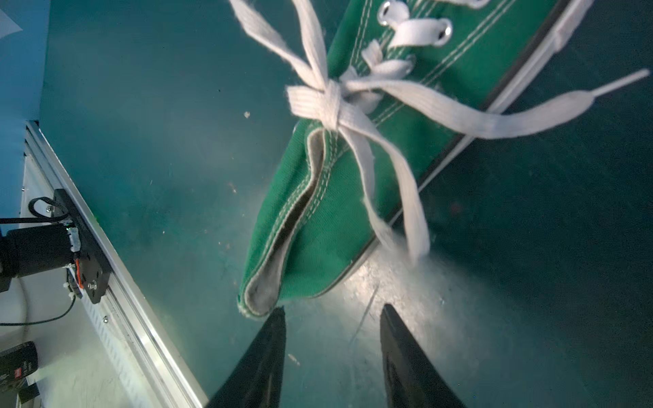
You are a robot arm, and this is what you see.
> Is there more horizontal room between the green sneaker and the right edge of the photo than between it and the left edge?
no
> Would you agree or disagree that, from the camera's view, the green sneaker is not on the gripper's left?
agree
